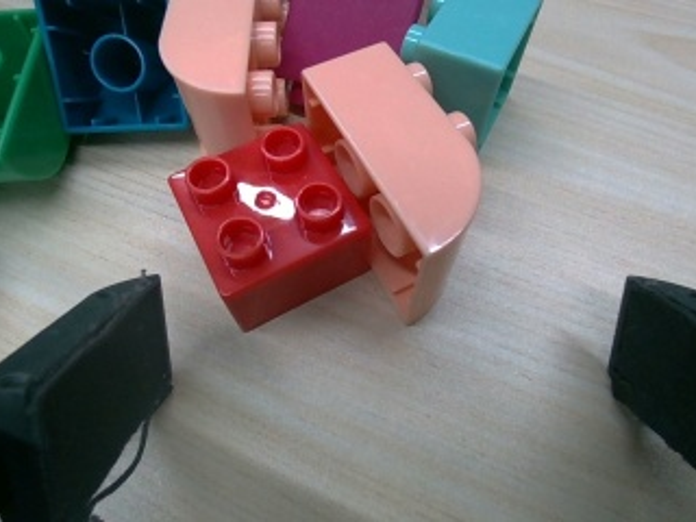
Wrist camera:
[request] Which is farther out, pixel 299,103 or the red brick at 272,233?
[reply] pixel 299,103
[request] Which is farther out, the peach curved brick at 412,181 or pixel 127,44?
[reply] pixel 127,44
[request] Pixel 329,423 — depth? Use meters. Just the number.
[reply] 0.093
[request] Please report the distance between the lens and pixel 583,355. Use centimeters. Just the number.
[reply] 9.9
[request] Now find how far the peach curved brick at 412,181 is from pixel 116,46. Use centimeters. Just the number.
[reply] 8.4
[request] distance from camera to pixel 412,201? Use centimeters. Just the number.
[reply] 7.9
